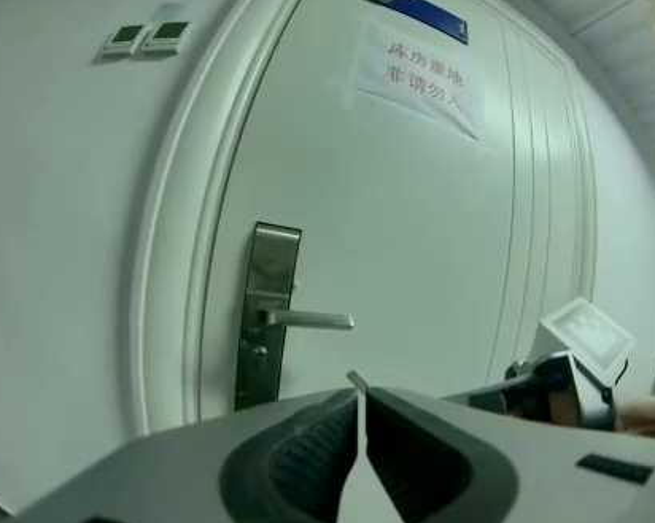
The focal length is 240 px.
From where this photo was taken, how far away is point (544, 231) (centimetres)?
I'd say 46.6 centimetres.
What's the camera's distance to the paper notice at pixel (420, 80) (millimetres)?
410 millimetres or so.
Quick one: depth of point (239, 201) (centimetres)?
36.1 centimetres from the camera.
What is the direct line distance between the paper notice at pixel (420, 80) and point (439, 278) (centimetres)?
approx 41.2 centimetres
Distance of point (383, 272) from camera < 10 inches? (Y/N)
N.
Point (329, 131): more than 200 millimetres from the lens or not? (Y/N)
Y.
